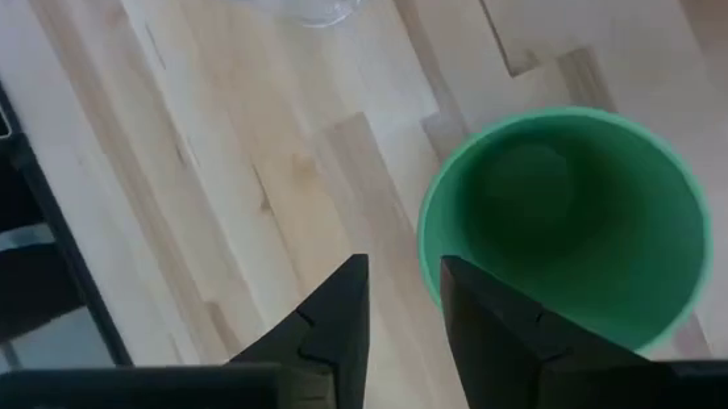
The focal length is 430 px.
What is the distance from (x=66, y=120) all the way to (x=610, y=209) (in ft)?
1.27

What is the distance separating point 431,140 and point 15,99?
1.130 ft

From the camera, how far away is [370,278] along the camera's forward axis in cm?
28.9

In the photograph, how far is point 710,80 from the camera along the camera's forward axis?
0.21 m

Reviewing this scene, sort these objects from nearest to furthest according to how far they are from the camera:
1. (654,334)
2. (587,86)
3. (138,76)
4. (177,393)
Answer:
(177,393) → (654,334) → (587,86) → (138,76)

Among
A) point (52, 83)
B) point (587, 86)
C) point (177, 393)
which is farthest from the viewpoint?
point (52, 83)

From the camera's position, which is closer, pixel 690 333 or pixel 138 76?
pixel 690 333

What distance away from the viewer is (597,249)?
0.653ft

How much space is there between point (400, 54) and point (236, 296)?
0.21m

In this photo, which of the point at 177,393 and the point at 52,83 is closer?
the point at 177,393

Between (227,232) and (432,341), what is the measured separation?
0.17 metres

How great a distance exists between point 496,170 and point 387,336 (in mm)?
134

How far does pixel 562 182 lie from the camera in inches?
9.41

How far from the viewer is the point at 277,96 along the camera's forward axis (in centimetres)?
28.5

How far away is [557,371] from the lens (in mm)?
57

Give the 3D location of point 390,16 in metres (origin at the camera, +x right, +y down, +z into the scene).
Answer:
(0.016, -0.113, 0.254)

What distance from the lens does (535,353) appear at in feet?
0.20

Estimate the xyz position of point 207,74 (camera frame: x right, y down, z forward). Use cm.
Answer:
(-10.9, -9.0, 29.8)

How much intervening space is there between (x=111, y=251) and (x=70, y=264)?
0.05 metres

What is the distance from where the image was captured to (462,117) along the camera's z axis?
252 millimetres

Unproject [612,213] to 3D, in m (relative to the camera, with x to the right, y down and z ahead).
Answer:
(0.115, 0.004, 0.194)

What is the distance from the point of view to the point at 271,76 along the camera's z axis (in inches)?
11.17

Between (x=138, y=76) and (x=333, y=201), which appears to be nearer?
(x=333, y=201)
